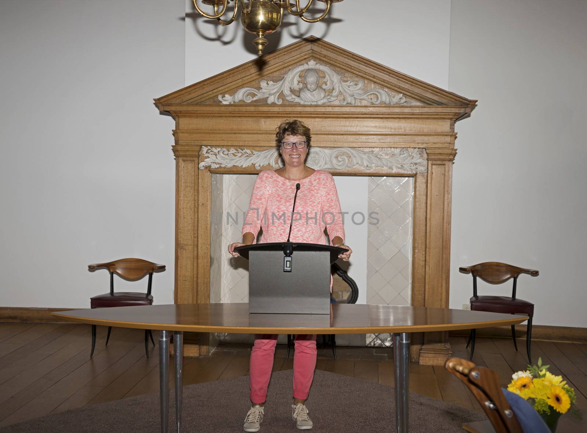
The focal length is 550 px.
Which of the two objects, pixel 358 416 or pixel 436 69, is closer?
pixel 358 416

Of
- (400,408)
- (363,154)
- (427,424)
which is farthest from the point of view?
(363,154)

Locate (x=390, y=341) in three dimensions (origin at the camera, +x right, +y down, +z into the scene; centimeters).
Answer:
(83, 107, 473)

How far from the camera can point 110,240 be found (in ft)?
17.4

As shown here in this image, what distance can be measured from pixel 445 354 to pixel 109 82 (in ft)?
12.7

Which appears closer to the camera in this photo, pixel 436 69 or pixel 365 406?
pixel 365 406

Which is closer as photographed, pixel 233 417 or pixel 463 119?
pixel 233 417

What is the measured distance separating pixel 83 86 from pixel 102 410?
3307mm

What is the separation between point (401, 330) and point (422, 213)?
91.0 inches

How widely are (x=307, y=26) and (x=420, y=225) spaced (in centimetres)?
193

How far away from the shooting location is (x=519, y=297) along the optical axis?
504 cm

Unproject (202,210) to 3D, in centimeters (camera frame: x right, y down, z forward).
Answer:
(-73, -5, 440)

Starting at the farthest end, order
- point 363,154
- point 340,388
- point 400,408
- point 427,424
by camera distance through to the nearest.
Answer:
point 363,154 > point 340,388 > point 427,424 > point 400,408

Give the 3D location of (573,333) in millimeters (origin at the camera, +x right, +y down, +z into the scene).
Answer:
(2522, 1056, 4984)

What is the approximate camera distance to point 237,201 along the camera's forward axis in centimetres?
475

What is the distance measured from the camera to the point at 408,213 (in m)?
4.55

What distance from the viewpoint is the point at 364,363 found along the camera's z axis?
4309 mm

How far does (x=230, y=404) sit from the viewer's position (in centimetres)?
331

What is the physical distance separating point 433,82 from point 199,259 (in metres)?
2.33

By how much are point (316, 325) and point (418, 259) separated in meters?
2.45

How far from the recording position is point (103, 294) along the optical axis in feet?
15.3

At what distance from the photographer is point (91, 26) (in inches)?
209

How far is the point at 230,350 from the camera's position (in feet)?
15.1
